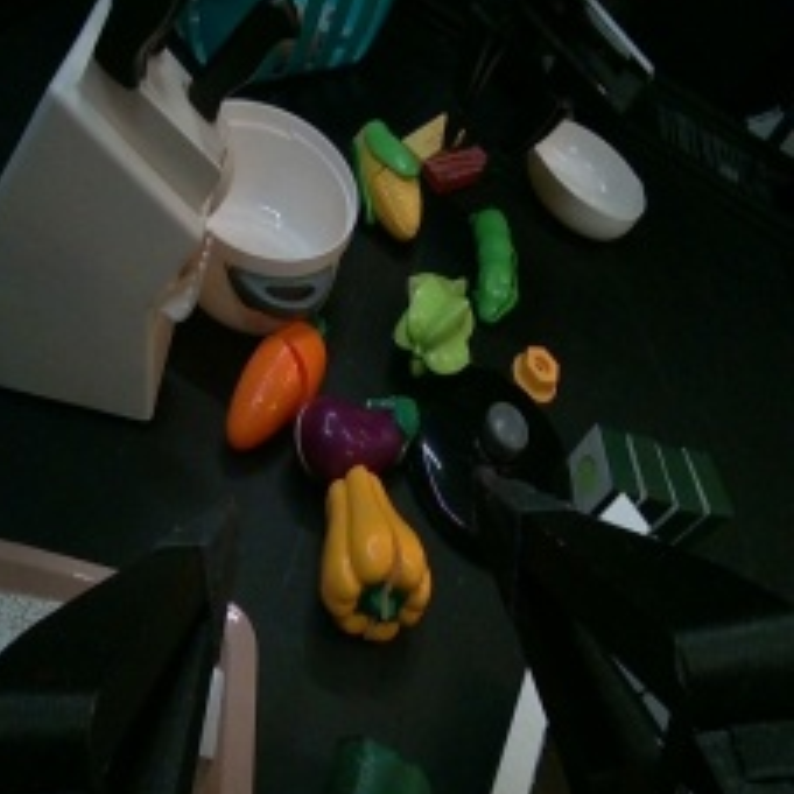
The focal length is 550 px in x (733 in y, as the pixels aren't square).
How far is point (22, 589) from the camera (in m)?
0.228
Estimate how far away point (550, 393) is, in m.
0.387
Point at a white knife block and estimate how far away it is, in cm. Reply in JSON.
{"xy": [61, 288], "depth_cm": 23.4}
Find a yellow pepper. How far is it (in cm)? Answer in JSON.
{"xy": [376, 575], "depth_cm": 23.9}
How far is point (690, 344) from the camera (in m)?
0.478
